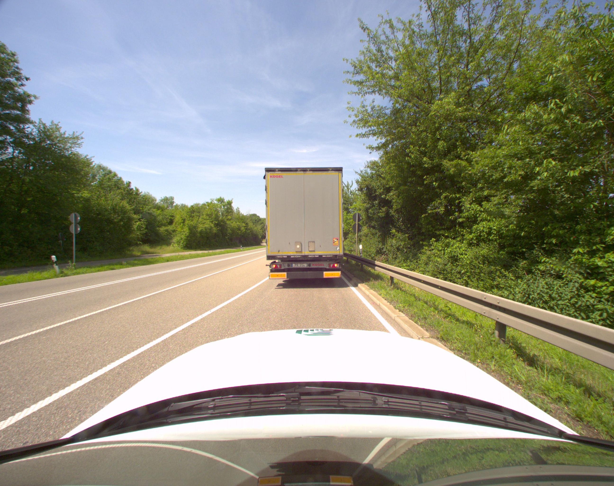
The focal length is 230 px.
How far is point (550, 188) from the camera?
4462 millimetres

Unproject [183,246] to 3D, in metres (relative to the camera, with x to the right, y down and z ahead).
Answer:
(-21.99, 0.84, 39.46)

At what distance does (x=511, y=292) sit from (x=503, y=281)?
371mm

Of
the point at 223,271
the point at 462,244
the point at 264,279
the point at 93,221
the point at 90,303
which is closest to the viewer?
the point at 90,303

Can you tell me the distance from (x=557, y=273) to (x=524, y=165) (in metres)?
2.33

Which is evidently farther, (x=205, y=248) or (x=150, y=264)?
(x=205, y=248)

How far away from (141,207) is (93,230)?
22.3m

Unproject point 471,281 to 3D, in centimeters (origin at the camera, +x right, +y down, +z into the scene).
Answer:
(466, 114, 667)

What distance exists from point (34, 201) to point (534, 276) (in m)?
31.8

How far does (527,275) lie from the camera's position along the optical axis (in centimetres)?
471

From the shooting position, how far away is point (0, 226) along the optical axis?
49.8ft

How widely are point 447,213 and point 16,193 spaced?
102 feet

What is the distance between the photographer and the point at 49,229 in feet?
60.2

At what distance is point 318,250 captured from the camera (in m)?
7.62

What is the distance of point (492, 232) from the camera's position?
248 inches

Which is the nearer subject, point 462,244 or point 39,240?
point 462,244

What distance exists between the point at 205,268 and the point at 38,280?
22.6 ft

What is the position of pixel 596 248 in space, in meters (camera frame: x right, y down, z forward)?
(5.06, 0.11, 4.08)

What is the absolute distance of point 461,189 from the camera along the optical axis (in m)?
7.84

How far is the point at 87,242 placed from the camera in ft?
73.1

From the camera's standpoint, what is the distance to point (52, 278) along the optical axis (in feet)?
35.3

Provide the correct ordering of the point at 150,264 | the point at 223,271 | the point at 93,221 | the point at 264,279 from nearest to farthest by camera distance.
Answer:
1. the point at 264,279
2. the point at 223,271
3. the point at 150,264
4. the point at 93,221
